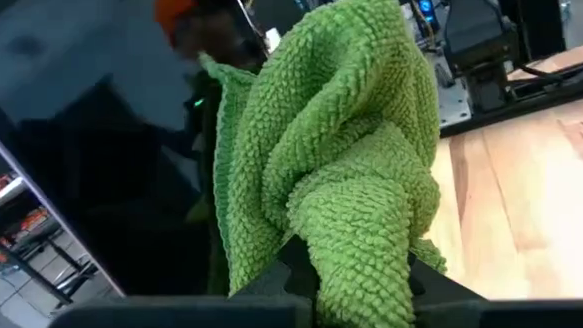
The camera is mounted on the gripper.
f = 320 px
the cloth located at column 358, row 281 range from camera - 2.4 inches
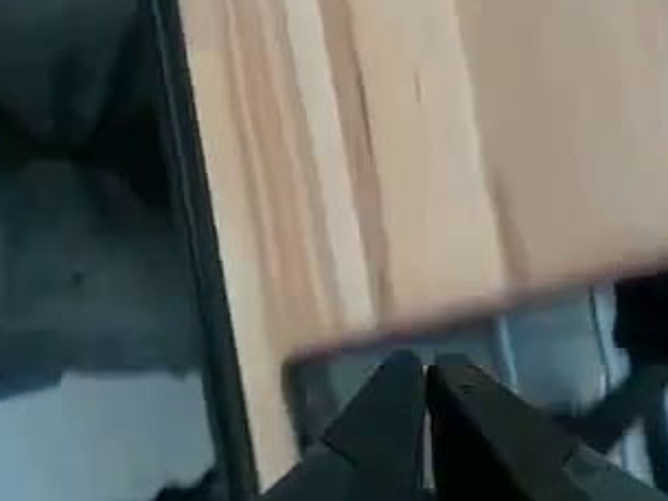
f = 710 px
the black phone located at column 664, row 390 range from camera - 7.3 inches
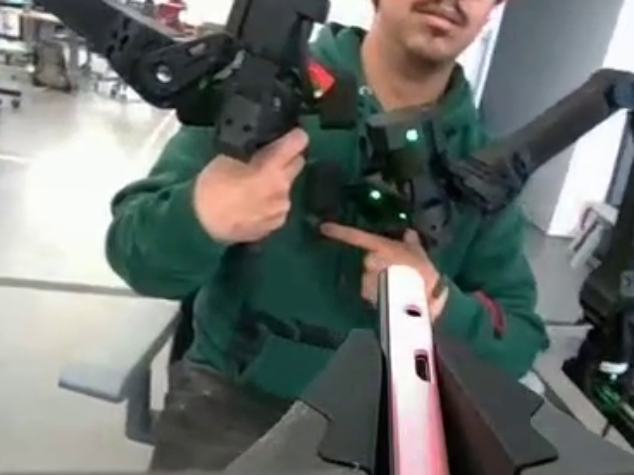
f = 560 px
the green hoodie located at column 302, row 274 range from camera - 29.6 inches
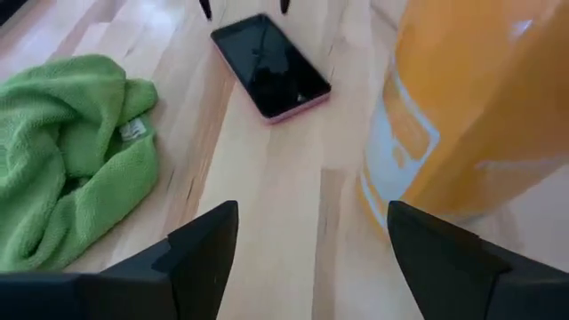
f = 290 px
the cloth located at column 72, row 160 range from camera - 8.9 inches
